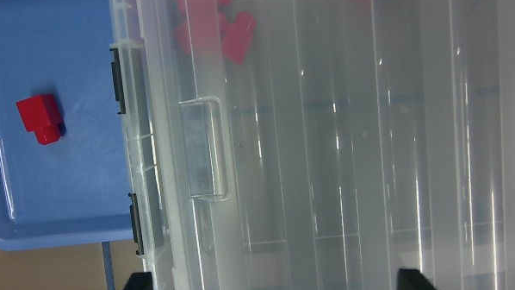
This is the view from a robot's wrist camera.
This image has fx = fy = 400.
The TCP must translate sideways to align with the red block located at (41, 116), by 9.7 in left.
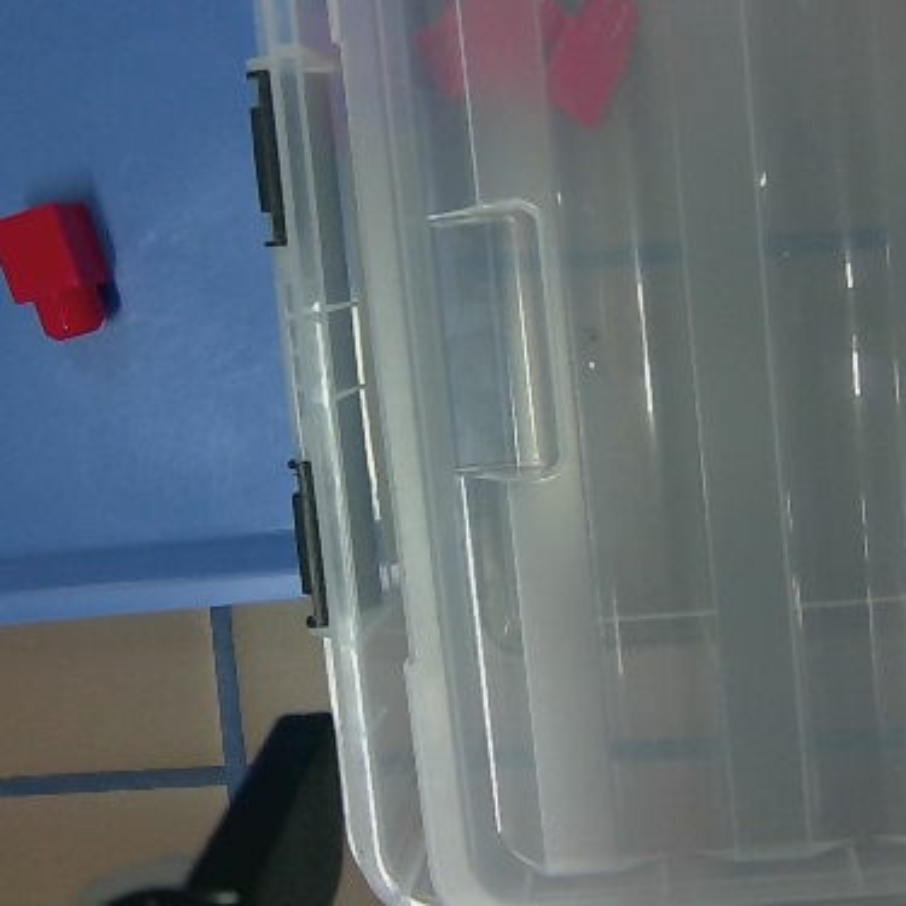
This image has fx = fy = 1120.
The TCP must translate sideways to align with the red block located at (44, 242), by 9.7 in left.
